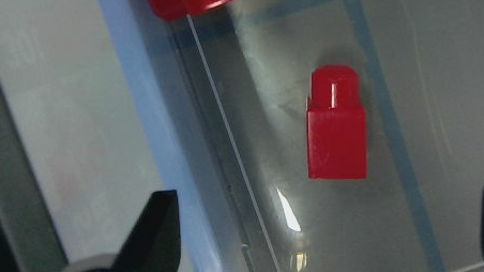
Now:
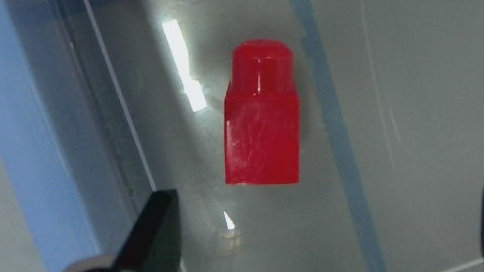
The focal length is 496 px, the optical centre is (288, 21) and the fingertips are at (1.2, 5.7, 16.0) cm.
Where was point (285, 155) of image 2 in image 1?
[355, 157]
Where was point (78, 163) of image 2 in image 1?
[193, 163]
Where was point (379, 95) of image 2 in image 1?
[430, 110]
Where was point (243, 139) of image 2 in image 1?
[322, 144]
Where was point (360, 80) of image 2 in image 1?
[414, 97]
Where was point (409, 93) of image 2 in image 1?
[456, 108]
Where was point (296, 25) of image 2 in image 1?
[359, 53]
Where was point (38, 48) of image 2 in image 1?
[164, 74]
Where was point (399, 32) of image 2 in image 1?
[446, 58]
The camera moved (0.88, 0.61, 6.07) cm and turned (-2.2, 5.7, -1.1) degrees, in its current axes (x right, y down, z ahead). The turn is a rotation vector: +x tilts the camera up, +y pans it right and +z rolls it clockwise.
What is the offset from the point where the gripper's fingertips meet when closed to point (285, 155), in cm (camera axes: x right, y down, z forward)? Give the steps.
Match in image 1: (355, 157)
Lens distortion: small
Corrected for the turn = (355, 157) rotated by (2.2, -5.7, 1.1) degrees = (302, 136)
Shift in y = 136 - 155 = -19 px
Pixels from centre = 136 - 21 = 115 px
Depth = (focal length * move down - pixels from centre * move ahead) / shift = (496 * 0.61 - 115 * 6.07) / (-19) = (302.56 - 698.05) / (-19) = -395.49 / (-19) = 20.8 cm
Right of the camera = (x - centre x) * depth / focal length = (285 - 288) * 20.8 / 496 = -0.1 cm
Down from the camera = (y - centre y) * depth / focal length = (155 - 21) * 20.8 / 496 = 5.6 cm
Offset = (right, down, depth) - fingertips = (-0.1, 5.6, 20.8) - (1.2, 5.7, 16.0) = (-1.3, -0.1, 4.8) cm
Between the fingers? no
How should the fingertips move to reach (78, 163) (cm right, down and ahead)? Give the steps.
Match in image 1: (193, 163)
Lens distortion: small
Corrected for the turn = (193, 163) rotated by (2.2, -5.7, 1.1) degrees = (139, 143)
Shift in x = 139 - 78 = 61 px
Pixels from centre = 139 - 288 = -149 px
Depth = (focal length * move right - pixels from centre * move ahead) / shift = (496 * 0.88 - (-149) * 6.07) / 61 = (436.48 - (-904.43)) / 61 = 1340.91 / 61 = 22.0 cm
Right of the camera = (x - centre x) * depth / focal length = (78 - 288) * 22.0 / 496 = -9.3 cm
Down from the camera = (y - centre y) * depth / focal length = (163 - 21) * 22.0 / 496 = 6.3 cm
Offset = (right, down, depth) - fingertips = (-9.3, 6.3, 22.0) - (1.2, 5.7, 16.0) = (-10.5, 0.6, 6.0) cm
Between the fingers? no
